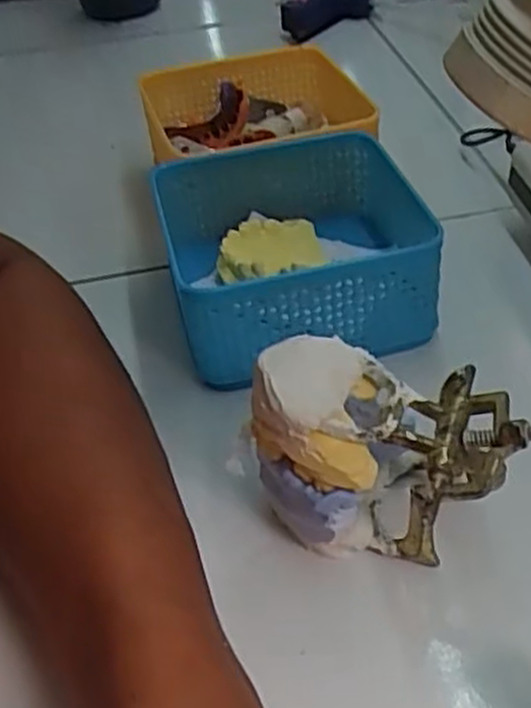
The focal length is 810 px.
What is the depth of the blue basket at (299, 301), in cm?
43.5
